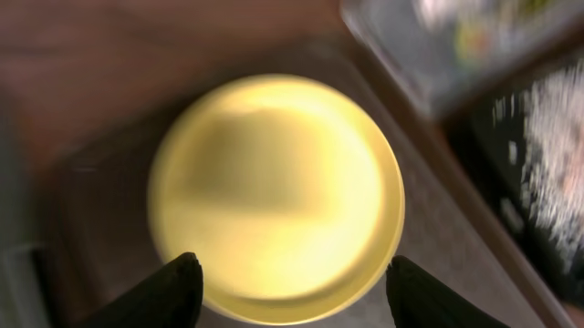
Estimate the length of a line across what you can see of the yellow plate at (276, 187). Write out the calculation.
Physical size ≈ 20.3 cm
Edges: (191, 108), (364, 292)
Size in pixels = √((364 - 191)² + (292 - 108)²) = 253 px
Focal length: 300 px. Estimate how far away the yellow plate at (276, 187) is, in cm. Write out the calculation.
Depth = focal length · physical size / size in pixels = 300 · 20.3 / 253 = 24.1 cm
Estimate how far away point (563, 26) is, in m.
0.31
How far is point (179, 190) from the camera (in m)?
0.23
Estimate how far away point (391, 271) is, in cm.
9.4
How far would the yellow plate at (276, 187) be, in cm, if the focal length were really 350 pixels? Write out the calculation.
Depth = focal length · physical size / size in pixels = 350 · 20.3 / 253 = 28.1 cm
